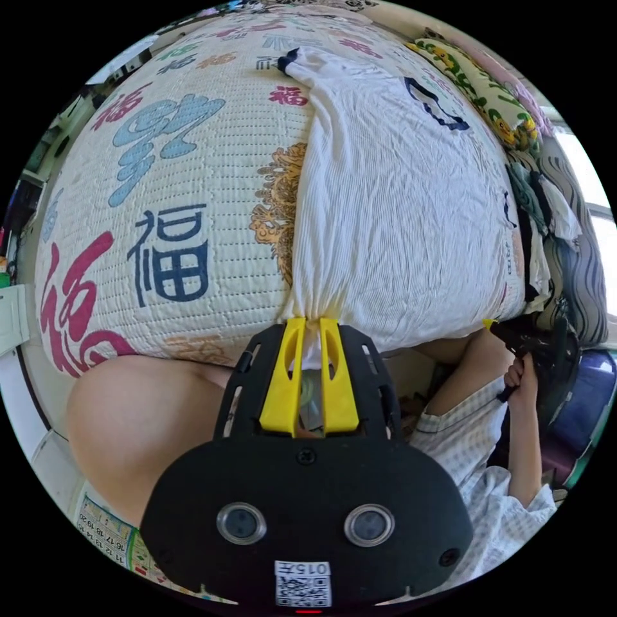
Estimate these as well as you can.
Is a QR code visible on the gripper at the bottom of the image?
Yes, it is.
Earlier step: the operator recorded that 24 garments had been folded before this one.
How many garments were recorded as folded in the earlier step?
24 garments.
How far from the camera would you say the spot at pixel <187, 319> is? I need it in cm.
11.3 cm
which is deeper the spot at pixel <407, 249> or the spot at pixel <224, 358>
the spot at pixel <407, 249>
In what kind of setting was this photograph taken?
A bedroom, at a bed.
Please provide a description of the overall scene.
A black gripper with yellow fingers is positioned at the edge of a white garment with dark trim, which is spread over a quilted cover decorated with colourful Chinese characters. A person's bare legs and checked clothing are visible near the bottom, and the person's hand holds another black device at the right. Further fabrics and a green and yellow patterned item lie along the right side.
